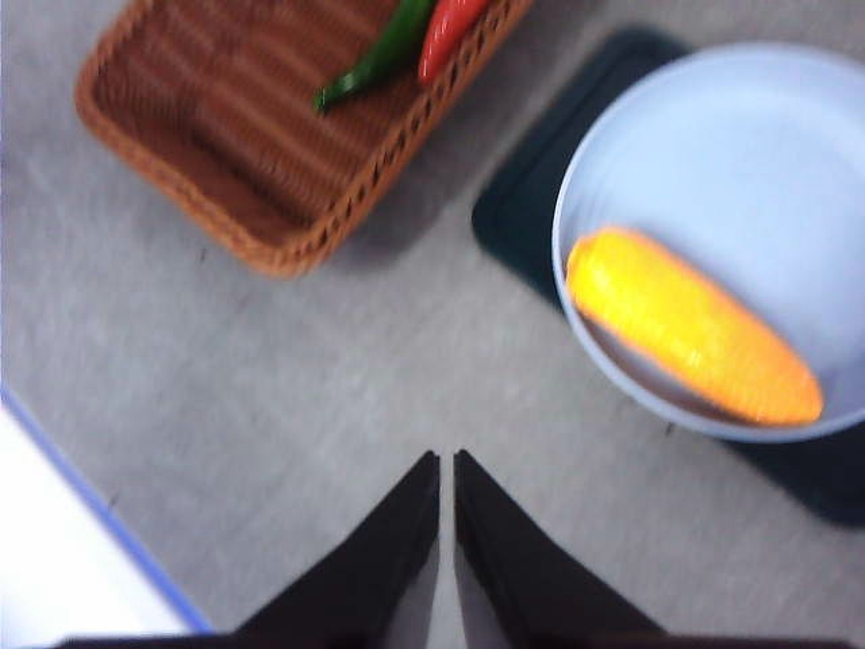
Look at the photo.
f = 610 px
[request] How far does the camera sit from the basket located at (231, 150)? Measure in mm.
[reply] Somewhere near 391 mm.
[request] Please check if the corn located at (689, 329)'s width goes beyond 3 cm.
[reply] yep
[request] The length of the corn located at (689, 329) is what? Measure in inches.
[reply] Roughly 5.5 in at its longest.
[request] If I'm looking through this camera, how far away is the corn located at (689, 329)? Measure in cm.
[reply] That's 29.2 cm.
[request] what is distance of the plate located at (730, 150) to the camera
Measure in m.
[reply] Looks like 0.346 m.
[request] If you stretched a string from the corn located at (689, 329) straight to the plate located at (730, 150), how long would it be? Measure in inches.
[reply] Close to 4.8 in.
